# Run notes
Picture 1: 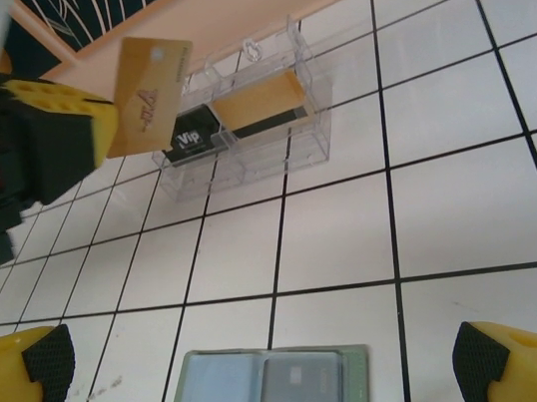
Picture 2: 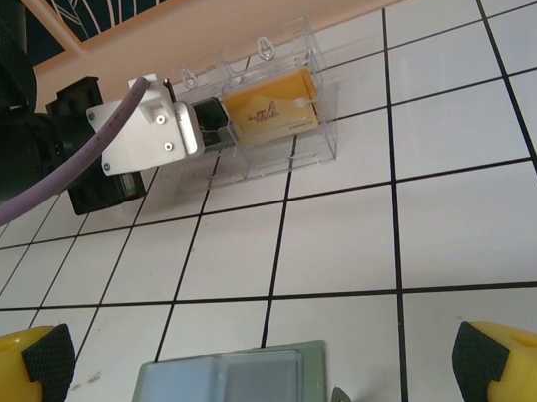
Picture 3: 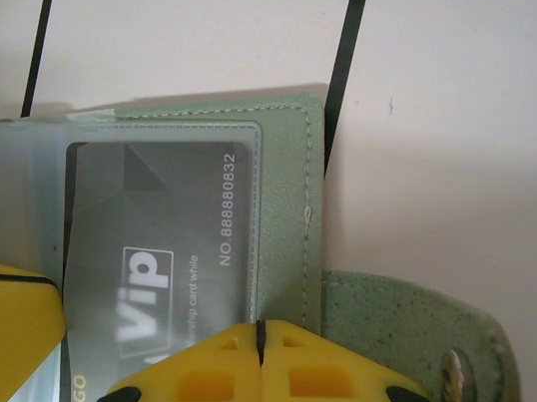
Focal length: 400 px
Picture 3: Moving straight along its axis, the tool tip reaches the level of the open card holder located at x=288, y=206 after 14 millimeters.
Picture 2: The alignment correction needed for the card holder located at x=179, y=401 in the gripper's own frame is 58 millimeters left and 191 millimeters down.
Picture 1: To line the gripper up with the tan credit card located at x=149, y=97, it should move 69 millimeters left and 20 millimeters up.
